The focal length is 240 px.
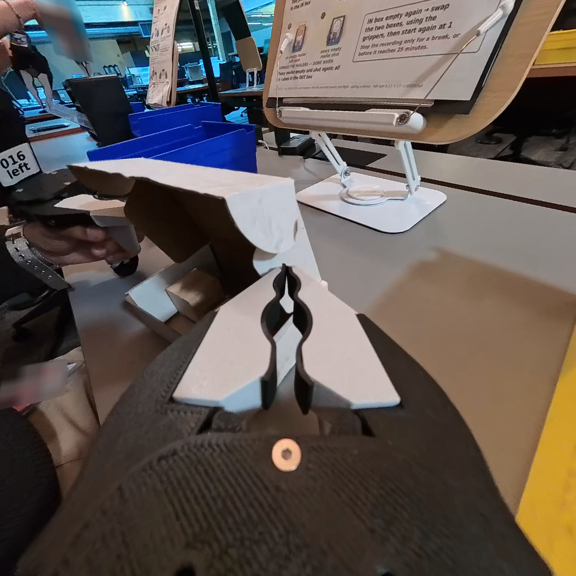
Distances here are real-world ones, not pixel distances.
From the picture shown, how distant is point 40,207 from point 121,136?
1.02m

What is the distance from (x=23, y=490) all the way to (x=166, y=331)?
16.3 centimetres

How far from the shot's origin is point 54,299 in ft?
4.20

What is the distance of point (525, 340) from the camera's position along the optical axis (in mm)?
208

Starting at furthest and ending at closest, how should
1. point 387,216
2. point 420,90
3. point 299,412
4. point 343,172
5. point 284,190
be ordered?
point 343,172 → point 387,216 → point 420,90 → point 299,412 → point 284,190

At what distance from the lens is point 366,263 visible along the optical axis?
30.5 cm

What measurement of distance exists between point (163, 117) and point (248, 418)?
3.106 feet

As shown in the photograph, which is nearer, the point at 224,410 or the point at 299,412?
the point at 224,410

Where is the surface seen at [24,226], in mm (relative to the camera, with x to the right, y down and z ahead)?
(-292, -67, 267)

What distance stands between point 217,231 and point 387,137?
222mm

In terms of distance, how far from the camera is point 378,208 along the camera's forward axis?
0.40 meters

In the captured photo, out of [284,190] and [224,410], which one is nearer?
[224,410]

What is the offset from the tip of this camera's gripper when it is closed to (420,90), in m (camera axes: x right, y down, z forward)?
(0.130, -0.180, 0.085)

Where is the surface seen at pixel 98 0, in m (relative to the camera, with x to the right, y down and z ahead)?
(-3.494, -5.312, 4.464)

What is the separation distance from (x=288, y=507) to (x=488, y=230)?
0.41m

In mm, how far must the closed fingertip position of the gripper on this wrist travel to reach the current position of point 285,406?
113

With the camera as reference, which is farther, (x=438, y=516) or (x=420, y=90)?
(x=420, y=90)

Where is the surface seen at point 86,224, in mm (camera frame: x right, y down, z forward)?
(-202, -63, 242)

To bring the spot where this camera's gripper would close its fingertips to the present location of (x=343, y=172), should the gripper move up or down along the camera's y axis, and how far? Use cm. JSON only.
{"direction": "up", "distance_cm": 20.7}

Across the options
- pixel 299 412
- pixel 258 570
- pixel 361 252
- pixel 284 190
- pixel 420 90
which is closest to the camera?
pixel 258 570

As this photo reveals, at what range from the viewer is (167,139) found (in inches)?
22.82

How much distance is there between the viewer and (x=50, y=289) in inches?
50.96

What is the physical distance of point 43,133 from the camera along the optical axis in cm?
137.7

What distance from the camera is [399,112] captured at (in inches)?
9.60

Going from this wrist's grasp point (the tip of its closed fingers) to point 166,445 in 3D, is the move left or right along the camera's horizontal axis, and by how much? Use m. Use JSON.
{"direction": "left", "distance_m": 0.028}

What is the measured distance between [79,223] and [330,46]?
0.35m

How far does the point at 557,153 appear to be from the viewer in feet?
7.47
